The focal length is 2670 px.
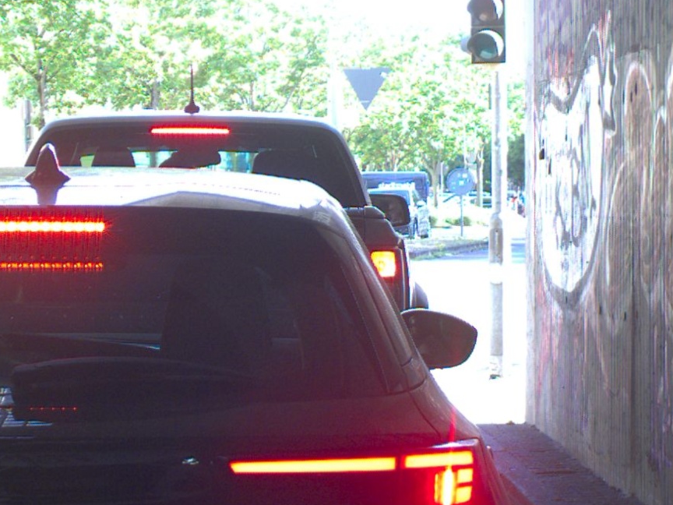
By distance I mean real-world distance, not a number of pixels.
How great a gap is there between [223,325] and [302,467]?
15.5 inches

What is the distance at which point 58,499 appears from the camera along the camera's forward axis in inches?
167

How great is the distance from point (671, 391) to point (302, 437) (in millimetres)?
7288

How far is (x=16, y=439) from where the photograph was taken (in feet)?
14.4

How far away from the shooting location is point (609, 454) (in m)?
13.4

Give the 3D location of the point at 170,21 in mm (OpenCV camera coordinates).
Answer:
(-4224, -5815, 67580)

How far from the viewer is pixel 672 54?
37.4ft

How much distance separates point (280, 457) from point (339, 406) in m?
0.21

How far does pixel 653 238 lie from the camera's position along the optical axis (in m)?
12.1

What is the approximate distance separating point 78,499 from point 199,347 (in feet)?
1.10

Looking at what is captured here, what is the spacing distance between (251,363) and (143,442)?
0.78 feet

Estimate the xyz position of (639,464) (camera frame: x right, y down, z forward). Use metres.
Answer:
(1.39, 0.96, 12.29)

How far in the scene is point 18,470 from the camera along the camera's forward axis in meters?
4.26

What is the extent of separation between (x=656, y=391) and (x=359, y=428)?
24.8 feet

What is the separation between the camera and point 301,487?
4325 millimetres

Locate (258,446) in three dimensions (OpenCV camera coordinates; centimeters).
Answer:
(-13, 32, 441)

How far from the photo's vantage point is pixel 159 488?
431 cm

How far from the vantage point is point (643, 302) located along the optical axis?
12.3 meters
